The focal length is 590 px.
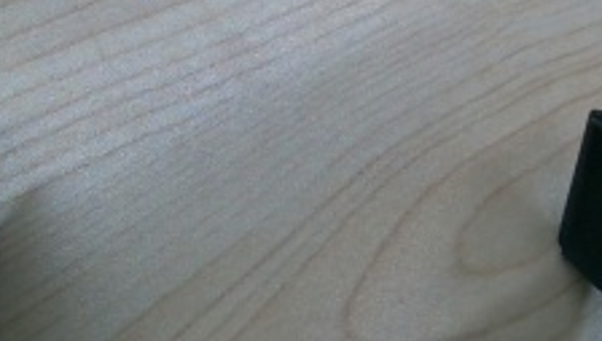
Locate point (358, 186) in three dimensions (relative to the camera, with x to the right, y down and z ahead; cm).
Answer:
(1.1, 0.3, 12.0)

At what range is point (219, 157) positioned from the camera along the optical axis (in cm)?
11.8

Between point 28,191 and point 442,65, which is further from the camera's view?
point 442,65

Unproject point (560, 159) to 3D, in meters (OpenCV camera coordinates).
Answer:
(0.053, -0.002, 0.128)

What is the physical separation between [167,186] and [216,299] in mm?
24

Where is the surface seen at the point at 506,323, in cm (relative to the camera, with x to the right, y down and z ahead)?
(3.8, 2.9, 11.5)

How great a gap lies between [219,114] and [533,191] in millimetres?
66

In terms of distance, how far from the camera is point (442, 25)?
135mm

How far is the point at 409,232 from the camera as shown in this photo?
0.12m

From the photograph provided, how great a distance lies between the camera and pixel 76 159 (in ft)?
0.38

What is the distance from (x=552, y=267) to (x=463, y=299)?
19 millimetres

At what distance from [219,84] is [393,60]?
0.128ft

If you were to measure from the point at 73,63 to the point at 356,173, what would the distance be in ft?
0.21

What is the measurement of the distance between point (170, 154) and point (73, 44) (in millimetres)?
34

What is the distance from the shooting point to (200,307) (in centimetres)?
10.8

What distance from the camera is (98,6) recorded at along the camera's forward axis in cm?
12.6

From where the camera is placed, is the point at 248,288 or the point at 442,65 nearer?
the point at 248,288

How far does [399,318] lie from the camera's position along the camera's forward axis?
11.2cm

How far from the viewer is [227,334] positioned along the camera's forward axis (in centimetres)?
10.7

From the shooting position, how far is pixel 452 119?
0.13 m
